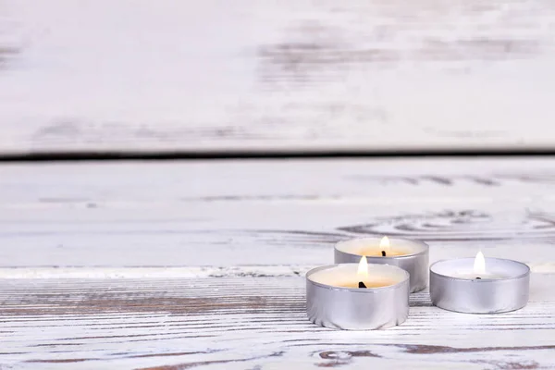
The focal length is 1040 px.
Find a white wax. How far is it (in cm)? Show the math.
Pixel: (352, 277)
Endpoints: (307, 277), (406, 275)
Size in pixels = √((406 - 307)² + (277 - 275)²) = 99 px
Real size ≈ 3.8 cm
Depth = focal length · real size / size in pixels = 1040 · 3.8 / 99 = 39.9 cm
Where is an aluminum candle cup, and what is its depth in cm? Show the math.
Pixel: (357, 300)
Endpoints: (306, 296), (408, 298)
Size in pixels = √((408 - 306)² + (298 - 296)²) = 102 px
Real size ≈ 3.7 cm
Depth = focal length · real size / size in pixels = 1040 · 3.7 / 102 = 37.7 cm
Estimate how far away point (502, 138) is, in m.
0.533
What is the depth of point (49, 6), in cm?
52.2
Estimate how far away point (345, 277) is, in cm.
40.7
